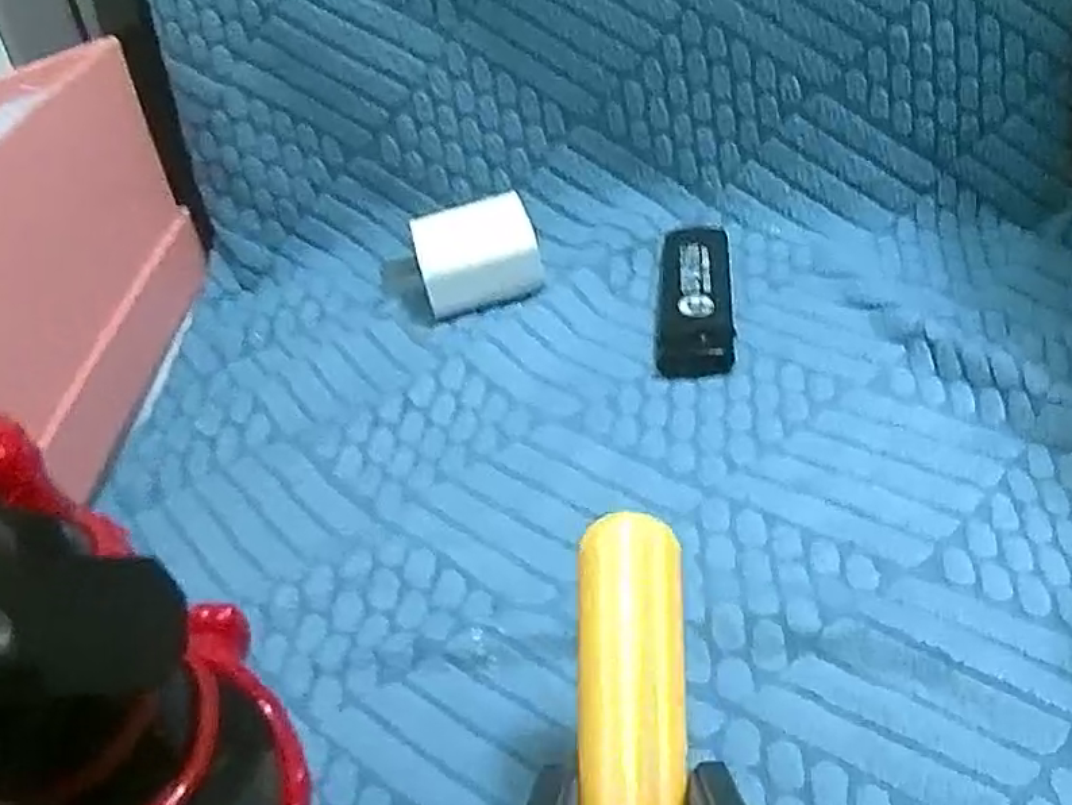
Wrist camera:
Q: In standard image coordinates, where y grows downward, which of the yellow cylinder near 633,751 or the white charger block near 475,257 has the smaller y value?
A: the white charger block
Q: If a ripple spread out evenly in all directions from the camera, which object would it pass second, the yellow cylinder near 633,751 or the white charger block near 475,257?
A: the white charger block
